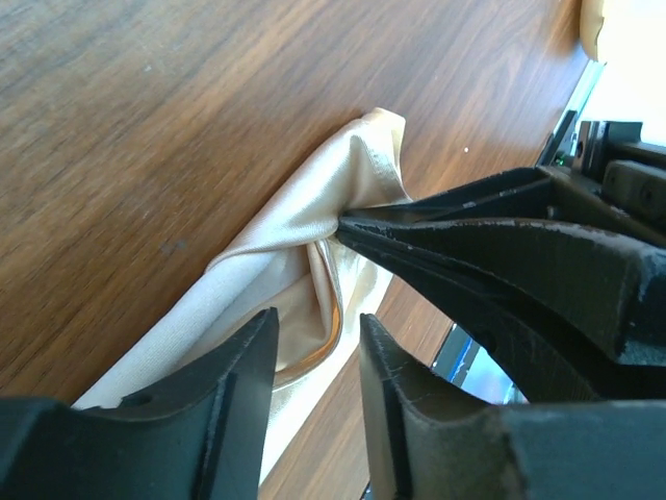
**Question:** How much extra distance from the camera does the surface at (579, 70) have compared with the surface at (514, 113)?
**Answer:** approximately 17.4 centimetres

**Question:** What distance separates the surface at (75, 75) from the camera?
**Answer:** approximately 8.8 centimetres

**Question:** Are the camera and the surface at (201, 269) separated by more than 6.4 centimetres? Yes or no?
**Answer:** yes

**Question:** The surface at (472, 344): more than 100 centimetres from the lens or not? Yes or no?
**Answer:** no

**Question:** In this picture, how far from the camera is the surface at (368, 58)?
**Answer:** approximately 16.8 centimetres

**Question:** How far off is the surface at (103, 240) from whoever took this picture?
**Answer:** approximately 10.3 centimetres

